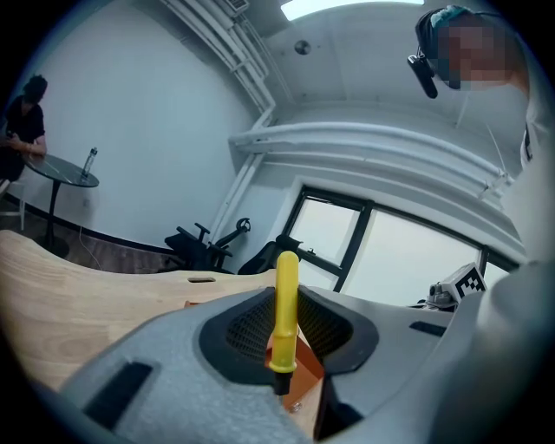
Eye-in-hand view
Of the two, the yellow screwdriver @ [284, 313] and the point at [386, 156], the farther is the point at [386, 156].
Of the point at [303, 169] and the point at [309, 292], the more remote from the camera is the point at [303, 169].
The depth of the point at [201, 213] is 1.82 m.
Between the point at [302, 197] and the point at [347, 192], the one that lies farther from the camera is the point at [302, 197].
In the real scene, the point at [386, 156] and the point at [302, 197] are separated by 1.12 m, point to point.
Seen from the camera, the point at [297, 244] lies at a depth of 1.26 m.
